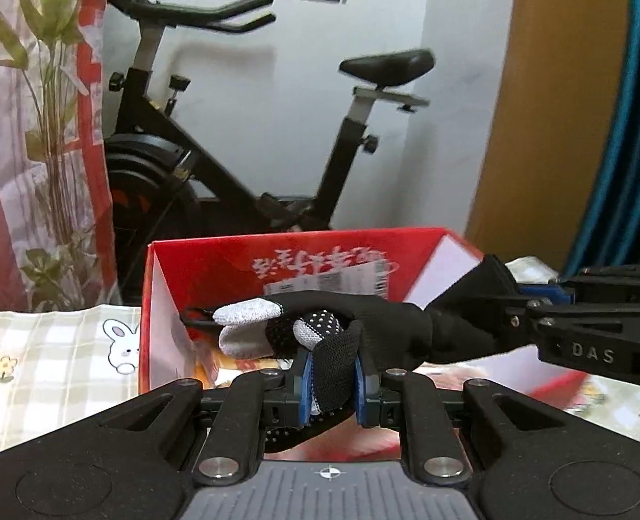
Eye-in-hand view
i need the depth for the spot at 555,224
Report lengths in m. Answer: 0.781
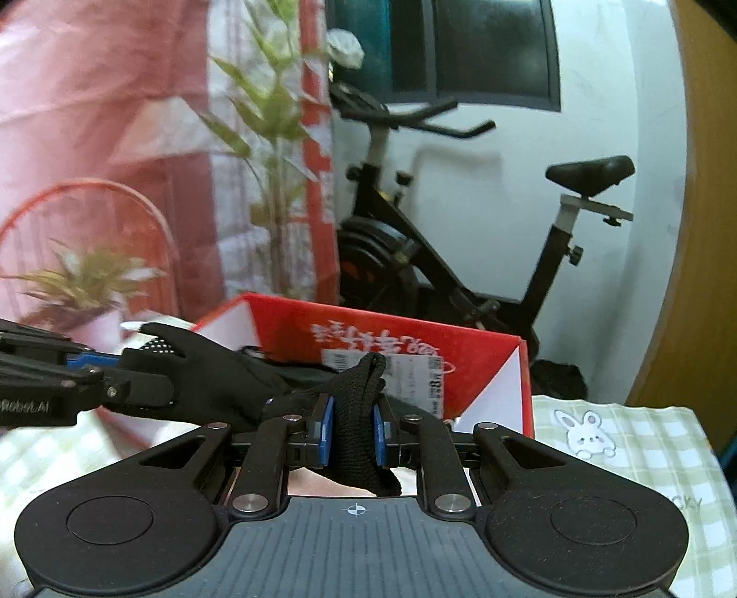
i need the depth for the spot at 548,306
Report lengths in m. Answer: 1.091
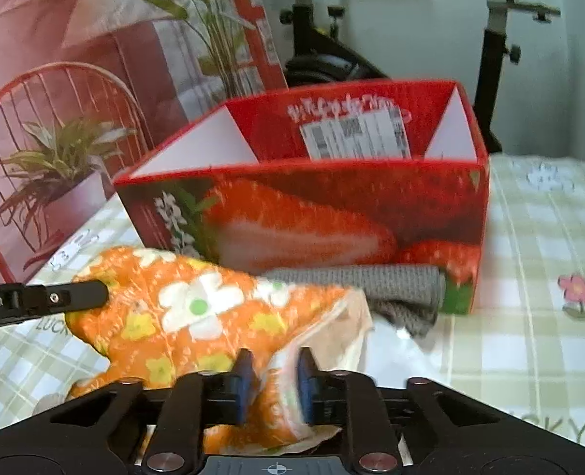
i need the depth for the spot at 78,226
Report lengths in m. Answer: 0.633
